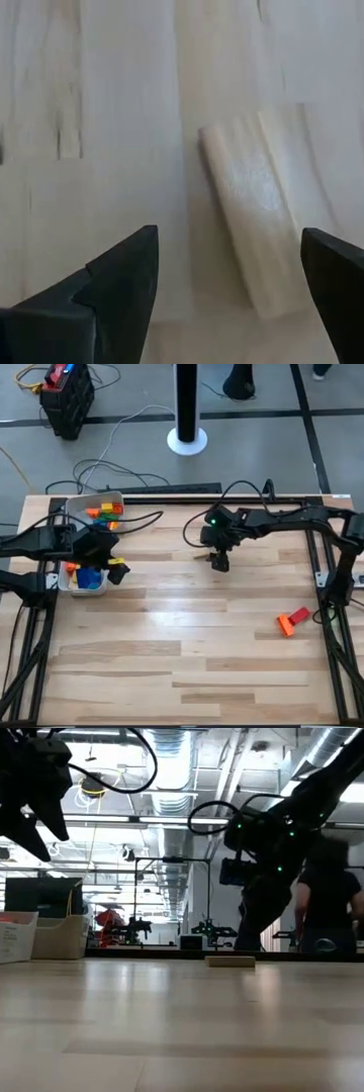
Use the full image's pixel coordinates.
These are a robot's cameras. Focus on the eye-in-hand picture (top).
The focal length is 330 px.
The gripper's remaining advance to be level with the pale tan block at pixel (263,212) is 0.03 m.
Relative to the gripper, the pale tan block at pixel (263,212) is on the right.
